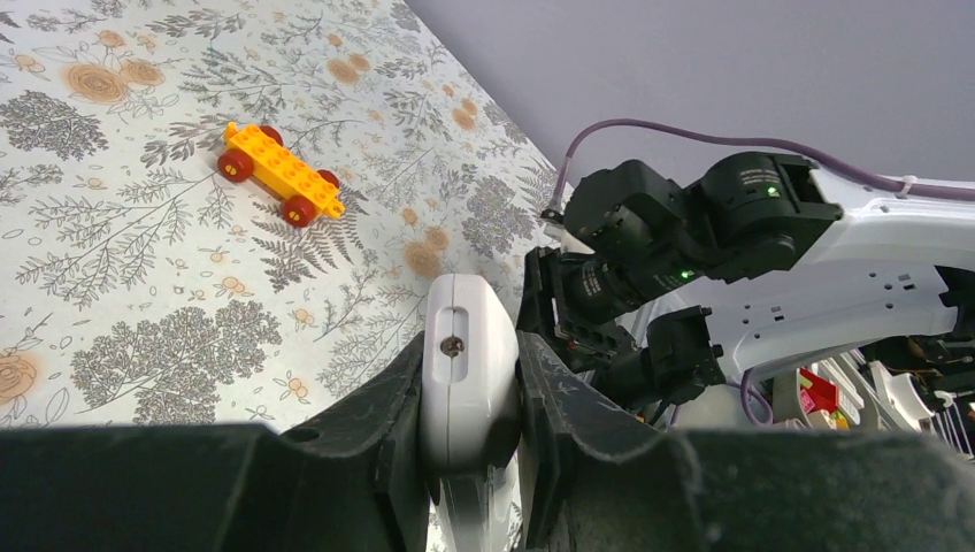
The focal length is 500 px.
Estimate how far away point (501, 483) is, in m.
0.11
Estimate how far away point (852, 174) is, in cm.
35.4
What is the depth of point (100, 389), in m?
0.31
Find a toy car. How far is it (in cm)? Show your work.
Location: (255, 158)
Edge pixels: (224, 135), (338, 216)
Span in the image = sqrt((338 - 224)^2 + (216 - 135)^2) = 140 px
True span ≈ 11.8 cm
Depth = focal length * true span / span in the image = 500 * 11.8 / 140 = 42.1 cm
